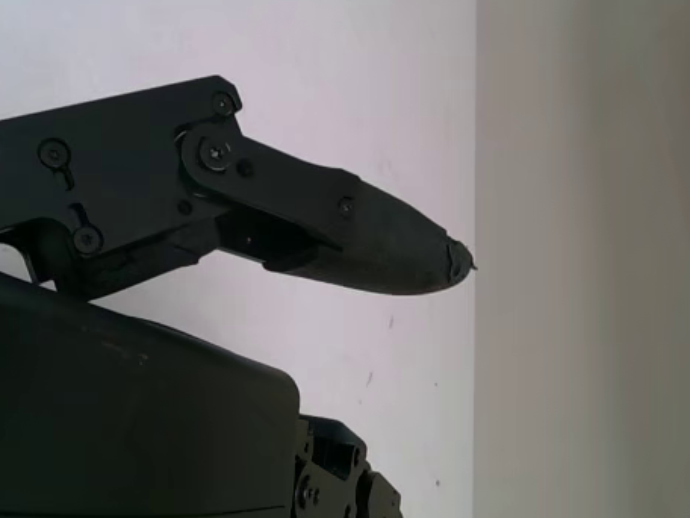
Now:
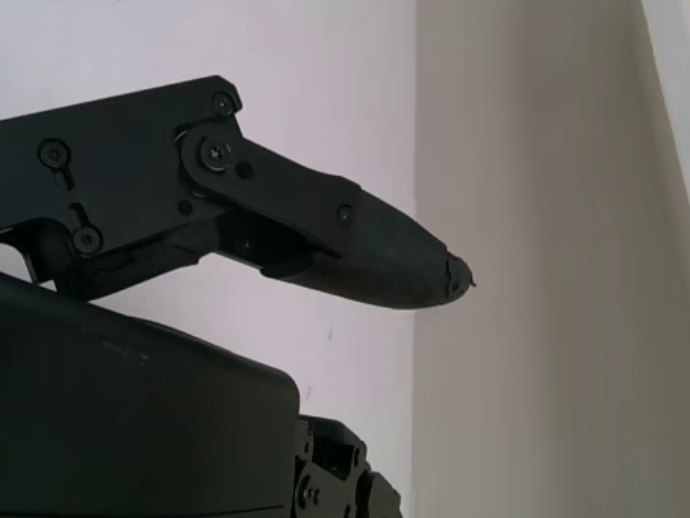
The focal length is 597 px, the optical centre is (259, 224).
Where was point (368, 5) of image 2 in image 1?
[428, 0]
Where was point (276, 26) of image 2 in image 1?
[341, 14]
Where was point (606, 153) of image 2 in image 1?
[672, 151]
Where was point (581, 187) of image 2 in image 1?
[645, 185]
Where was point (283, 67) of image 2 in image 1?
[348, 54]
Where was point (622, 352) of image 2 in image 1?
[688, 354]
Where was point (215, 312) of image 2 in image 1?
[281, 286]
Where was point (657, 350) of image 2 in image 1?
out of view
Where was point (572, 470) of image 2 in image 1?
[633, 473]
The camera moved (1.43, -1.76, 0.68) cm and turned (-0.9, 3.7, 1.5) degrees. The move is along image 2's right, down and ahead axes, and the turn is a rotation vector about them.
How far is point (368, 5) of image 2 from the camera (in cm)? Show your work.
Match in image 1: (428, 0)
Lens distortion: small
Corrected for the turn = (428, 0) rotated by (0.9, -3.7, -1.5) degrees = (382, -11)
Disparity in y = -11 - 5 = -16 px
Pixels from centre = -11 - 224 = -235 px
Depth = (focal length * move down - pixels from centre * move ahead) / disparity = (597 * (-1.76) - (-235) * 0.68) / (-16) = (-1050.72 - (-159.8)) / (-16) = -890.92 / (-16) = 55.7 cm
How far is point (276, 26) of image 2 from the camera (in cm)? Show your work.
Match in image 1: (341, 14)
Lens distortion: small
Corrected for the turn = (341, 14) rotated by (0.9, -3.7, -1.5) degrees = (297, 3)
Disparity in y = 3 - 26 = -23 px
Pixels from centre = 3 - 224 = -221 px
Depth = (focal length * move down - pixels from centre * move ahead) / disparity = (597 * (-1.76) - (-221) * 0.68) / (-23) = (-1050.72 - (-150.28)) / (-23) = -900.44 / (-23) = 39.1 cm
